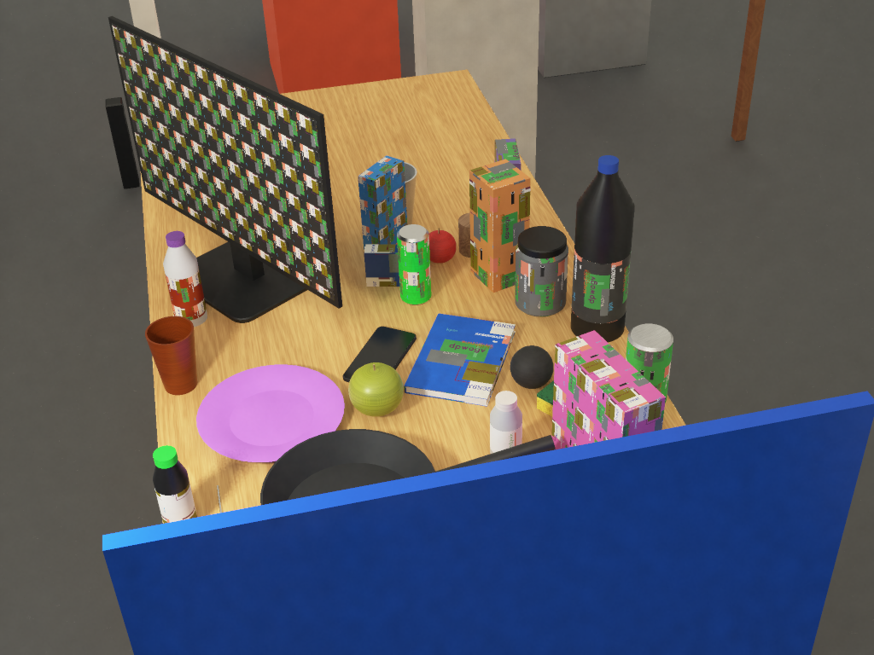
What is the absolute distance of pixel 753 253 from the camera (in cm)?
313.8

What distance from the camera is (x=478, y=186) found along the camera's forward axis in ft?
6.255

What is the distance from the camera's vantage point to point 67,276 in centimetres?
315.0

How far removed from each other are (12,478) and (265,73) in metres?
2.065

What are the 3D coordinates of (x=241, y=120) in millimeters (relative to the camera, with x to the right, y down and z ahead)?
(-301, -320, 1786)

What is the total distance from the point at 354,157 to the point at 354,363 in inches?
27.18

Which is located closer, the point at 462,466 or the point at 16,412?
the point at 462,466

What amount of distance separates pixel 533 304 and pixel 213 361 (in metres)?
0.530

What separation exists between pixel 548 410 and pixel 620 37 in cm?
260.5

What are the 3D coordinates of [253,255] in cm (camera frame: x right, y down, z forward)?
(-31.2, -12.2, 196.0)

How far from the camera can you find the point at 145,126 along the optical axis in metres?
2.028

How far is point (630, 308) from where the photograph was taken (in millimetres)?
2957

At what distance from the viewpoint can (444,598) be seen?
1.217m

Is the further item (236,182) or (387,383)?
(236,182)

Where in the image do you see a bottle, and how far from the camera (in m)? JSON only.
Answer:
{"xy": [602, 254], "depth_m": 1.765}

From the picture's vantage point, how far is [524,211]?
192.4 cm

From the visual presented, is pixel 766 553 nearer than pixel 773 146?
Yes

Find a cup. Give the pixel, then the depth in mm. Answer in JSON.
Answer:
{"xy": [174, 353], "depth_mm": 1737}

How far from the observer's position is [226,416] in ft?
5.721
